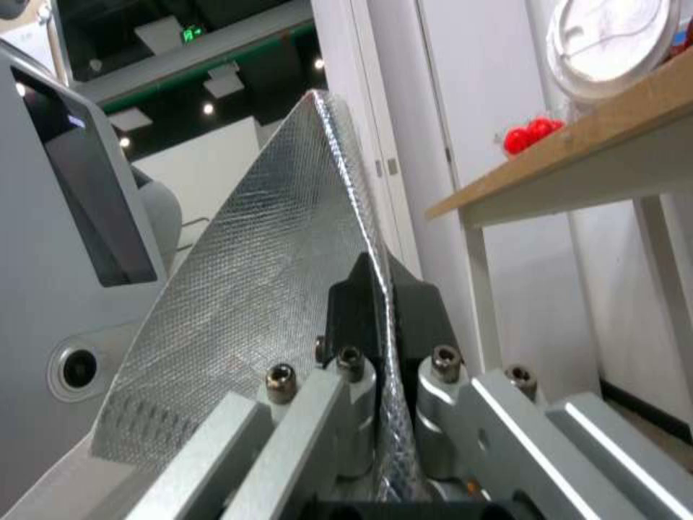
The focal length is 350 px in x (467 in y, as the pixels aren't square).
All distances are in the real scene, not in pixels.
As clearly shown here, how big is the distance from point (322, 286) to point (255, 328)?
0.033m

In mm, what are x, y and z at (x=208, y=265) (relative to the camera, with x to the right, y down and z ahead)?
(-61, 1, 153)

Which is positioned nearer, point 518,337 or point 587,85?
point 587,85

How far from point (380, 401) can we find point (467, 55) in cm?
138.8

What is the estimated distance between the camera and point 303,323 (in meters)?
0.160

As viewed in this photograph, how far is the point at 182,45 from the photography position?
3.548 meters

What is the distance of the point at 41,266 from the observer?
23.6 centimetres

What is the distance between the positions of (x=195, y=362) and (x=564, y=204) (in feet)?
1.575

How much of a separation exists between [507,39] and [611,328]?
2.843ft

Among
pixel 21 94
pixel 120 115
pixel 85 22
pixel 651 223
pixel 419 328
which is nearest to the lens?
pixel 419 328

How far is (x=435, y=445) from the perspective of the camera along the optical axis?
0.090 metres

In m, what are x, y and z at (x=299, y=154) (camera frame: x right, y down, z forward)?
(-0.021, -0.035, 0.151)

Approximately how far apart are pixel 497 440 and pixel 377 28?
4.601 ft

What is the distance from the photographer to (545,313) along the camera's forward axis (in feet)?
4.340

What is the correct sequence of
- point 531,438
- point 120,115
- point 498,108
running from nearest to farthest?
point 531,438 < point 498,108 < point 120,115

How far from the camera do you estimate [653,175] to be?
316 millimetres

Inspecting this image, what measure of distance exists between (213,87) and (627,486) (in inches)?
194.29

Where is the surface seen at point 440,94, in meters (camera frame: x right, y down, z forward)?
(0.338, -0.460, 1.275)

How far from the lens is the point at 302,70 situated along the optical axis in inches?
183.30

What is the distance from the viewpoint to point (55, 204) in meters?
0.257

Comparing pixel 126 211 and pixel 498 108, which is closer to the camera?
pixel 126 211

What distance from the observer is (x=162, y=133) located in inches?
184.16

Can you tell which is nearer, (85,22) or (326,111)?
(326,111)
